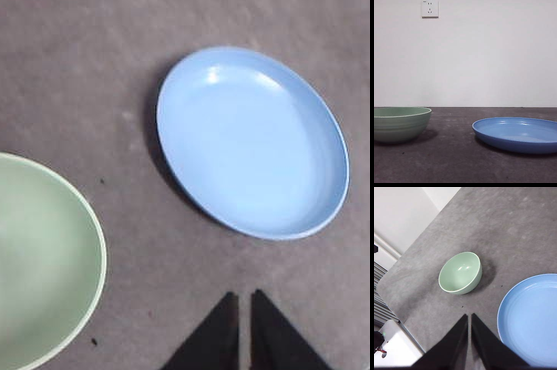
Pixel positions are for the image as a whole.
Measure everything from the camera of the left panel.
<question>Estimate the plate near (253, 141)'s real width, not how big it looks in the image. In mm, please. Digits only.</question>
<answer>200</answer>
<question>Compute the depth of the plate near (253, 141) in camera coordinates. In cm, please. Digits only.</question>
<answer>48.6</answer>
